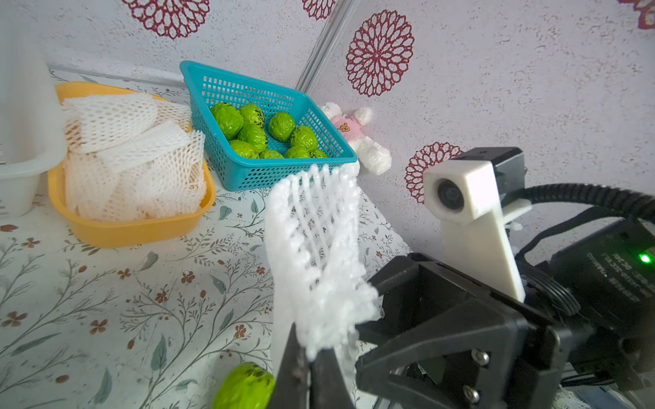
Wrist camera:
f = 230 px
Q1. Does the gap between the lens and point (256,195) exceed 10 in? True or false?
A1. True.

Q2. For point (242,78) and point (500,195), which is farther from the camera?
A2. Farther: point (242,78)

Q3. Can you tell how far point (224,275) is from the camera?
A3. About 13.0 in.

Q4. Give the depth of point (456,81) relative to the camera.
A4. Point (456,81) sits about 21.6 in away.

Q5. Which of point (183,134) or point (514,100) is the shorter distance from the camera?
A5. Point (183,134) is closer.

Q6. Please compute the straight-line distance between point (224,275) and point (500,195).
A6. I'd say 12.7 in.

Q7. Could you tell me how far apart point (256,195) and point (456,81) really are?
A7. ~21.1 in

